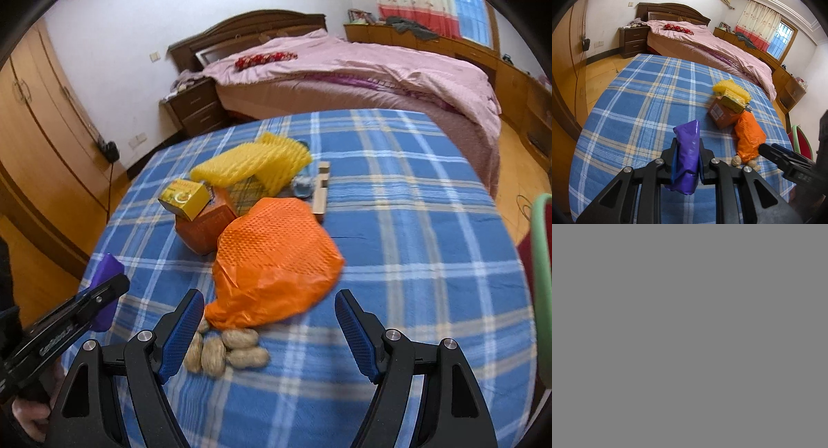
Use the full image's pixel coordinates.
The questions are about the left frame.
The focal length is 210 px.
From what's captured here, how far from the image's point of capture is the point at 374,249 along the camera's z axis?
0.152 meters

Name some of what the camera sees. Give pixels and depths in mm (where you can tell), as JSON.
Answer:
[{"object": "orange box", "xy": [204, 224], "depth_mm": 168}, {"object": "yellow foam net", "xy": [251, 165]}, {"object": "wooden block", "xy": [321, 192], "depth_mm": 188}, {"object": "orange plastic bag", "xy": [276, 261], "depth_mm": 146}, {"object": "small yellow box", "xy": [184, 197], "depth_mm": 152}]

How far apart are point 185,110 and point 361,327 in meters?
1.841

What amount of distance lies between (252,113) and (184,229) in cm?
144.6

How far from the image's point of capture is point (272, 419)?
0.099 meters

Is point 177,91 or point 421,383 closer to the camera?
point 421,383

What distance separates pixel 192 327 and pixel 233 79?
1.637 m

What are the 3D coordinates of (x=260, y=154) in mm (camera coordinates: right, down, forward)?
(-10, -73, 182)

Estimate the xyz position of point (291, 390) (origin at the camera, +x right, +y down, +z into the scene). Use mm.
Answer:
(13, 99, 110)

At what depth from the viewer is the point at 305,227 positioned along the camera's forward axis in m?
0.161

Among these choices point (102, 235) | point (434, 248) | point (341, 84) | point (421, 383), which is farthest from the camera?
point (341, 84)

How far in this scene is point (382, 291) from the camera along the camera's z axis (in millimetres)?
131

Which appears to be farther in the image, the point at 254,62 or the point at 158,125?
the point at 158,125

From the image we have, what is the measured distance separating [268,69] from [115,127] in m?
1.408

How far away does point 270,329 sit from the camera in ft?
0.457

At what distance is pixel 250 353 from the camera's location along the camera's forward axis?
0.124m

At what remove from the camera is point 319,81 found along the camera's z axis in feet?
2.526

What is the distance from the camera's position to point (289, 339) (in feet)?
0.431
